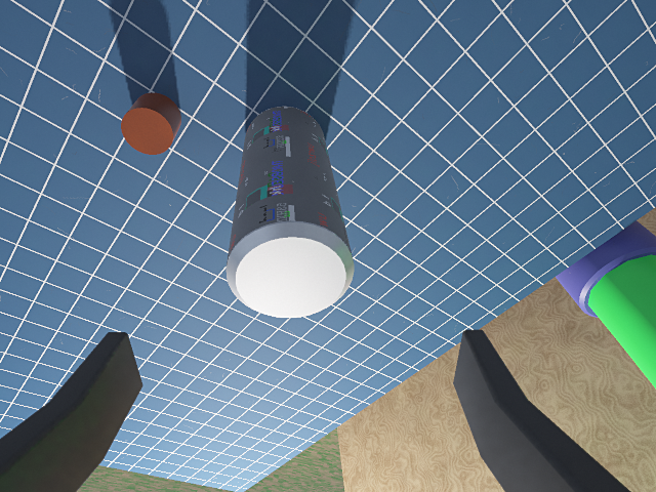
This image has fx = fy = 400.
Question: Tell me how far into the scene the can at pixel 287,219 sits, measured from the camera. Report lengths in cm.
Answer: 15.1 centimeters.

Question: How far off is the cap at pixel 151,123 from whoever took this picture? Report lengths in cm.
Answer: 22.4 centimeters.

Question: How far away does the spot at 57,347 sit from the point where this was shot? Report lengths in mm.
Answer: 368 millimeters.

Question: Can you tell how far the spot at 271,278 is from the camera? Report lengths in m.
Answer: 0.161 meters.

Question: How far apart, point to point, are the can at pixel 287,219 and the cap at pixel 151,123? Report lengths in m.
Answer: 0.126 meters.

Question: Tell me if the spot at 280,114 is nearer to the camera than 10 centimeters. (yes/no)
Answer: No.

